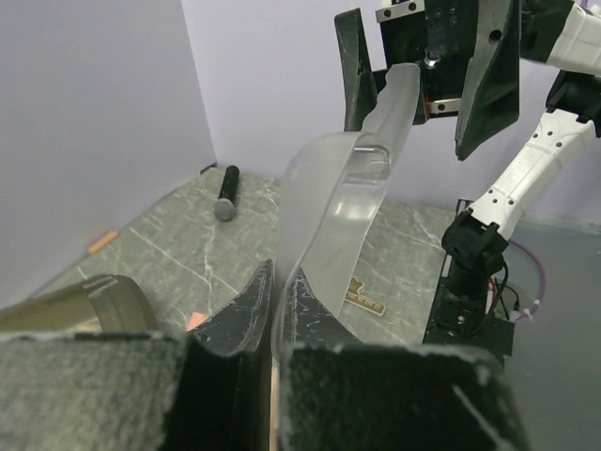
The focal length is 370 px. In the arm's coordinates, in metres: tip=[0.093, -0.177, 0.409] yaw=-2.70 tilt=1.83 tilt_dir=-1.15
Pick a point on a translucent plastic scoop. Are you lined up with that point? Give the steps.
Translucent plastic scoop: at (334, 183)
Where the gripper would land if lowered vertically: (284, 271)
Gap right in the image ≈ 0.022 m
Gap up in the image ≈ 0.017 m
Image right, in the arm's axes = (cos(yaw), sin(yaw)) = (cos(-2.70), sin(-2.70)) = (-0.904, -0.427)
Image up, in the arm's axes = (-sin(yaw), cos(yaw)) = (0.427, -0.904)
Move = gap right × image right + gap up × image up = 0.022 × (-0.904, -0.427) + 0.017 × (0.427, -0.904) = (-0.013, -0.025) m
Target = tip + move = (0.093, -0.177) + (-0.013, -0.025) = (0.080, -0.202) m
Length of the move = √((-0.013)² + (-0.025)²) = 0.028 m
Lined up (within 0.02 m)? 0.028 ≥ 0.02, so no
